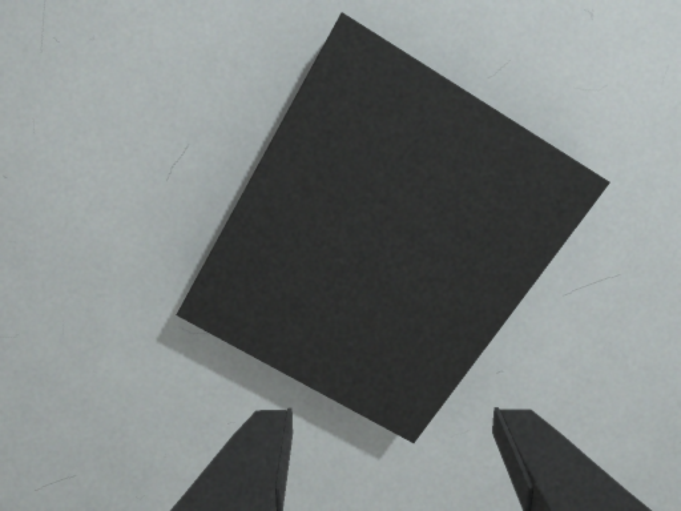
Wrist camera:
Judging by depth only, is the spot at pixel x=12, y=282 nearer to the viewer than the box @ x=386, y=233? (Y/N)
N
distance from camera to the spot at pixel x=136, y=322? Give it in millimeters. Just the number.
305
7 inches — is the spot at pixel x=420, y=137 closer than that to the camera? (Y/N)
N
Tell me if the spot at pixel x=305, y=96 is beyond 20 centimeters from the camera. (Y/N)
Y
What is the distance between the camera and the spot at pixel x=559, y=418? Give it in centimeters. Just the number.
31.1
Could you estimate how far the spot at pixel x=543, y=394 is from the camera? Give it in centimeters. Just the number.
30.7
